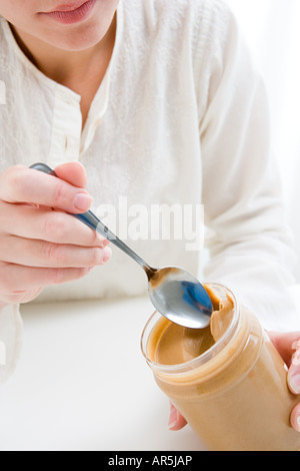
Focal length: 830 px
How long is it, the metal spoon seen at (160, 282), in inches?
6.7 in
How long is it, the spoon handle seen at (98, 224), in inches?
4.3 in
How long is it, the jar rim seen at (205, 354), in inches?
2.7 in
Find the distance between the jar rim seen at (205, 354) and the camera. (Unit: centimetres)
54.0 cm
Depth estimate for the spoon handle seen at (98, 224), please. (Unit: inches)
23.0 in
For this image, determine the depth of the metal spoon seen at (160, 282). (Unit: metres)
0.608 m
